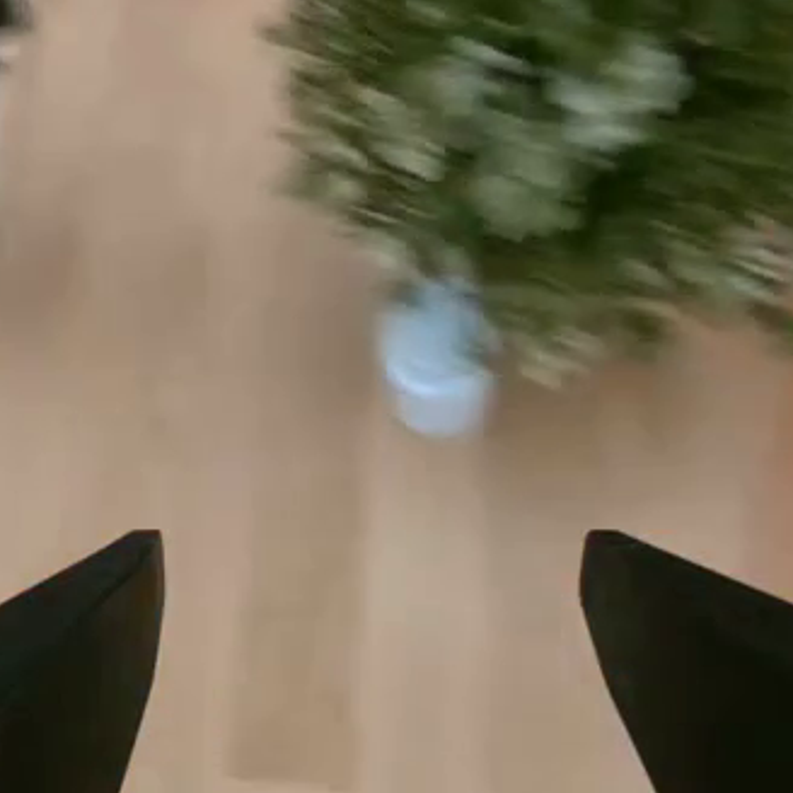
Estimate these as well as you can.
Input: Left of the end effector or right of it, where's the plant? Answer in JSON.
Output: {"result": "right"}
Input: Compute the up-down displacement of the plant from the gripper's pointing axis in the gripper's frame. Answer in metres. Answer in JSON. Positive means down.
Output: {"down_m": -0.051}
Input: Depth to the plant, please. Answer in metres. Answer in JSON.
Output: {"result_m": 0.179}
